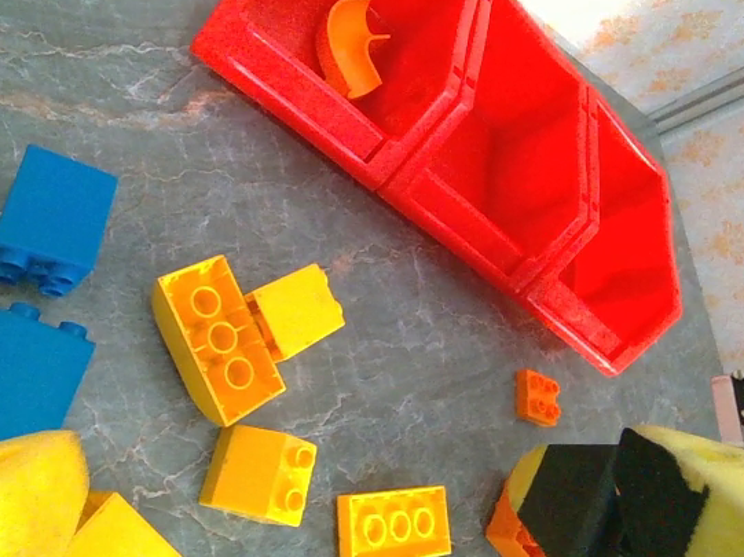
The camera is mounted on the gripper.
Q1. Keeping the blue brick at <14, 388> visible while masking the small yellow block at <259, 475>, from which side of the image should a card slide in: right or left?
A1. Right.

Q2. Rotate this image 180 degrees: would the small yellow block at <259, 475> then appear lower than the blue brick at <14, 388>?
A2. No.

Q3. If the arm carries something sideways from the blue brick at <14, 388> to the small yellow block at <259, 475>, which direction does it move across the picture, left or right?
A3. Right.

